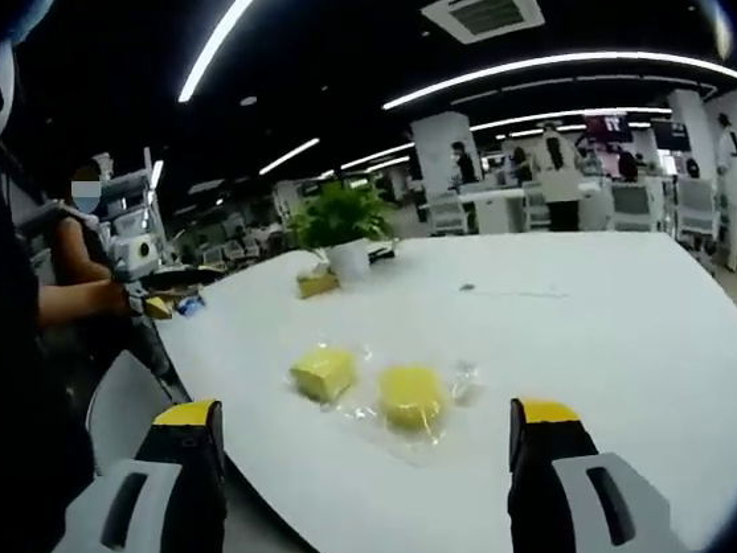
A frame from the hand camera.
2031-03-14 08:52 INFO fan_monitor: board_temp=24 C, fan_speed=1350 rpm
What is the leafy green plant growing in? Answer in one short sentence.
The leafy green plant is in a white pot.

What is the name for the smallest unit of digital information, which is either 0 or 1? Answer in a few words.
A bit

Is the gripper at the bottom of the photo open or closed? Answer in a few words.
It is open.

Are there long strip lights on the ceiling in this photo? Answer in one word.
Yes

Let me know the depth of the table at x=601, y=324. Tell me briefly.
The estimated depth of the table at x=601, y=324 from the camera is 0.34 metres.

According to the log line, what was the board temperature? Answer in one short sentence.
The board temperature was 24 C.

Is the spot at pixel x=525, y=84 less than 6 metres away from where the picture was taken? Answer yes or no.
Yes.

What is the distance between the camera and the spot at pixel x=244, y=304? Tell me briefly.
The spot at pixel x=244, y=304 lies at roughly 0.98 metres from the camera.

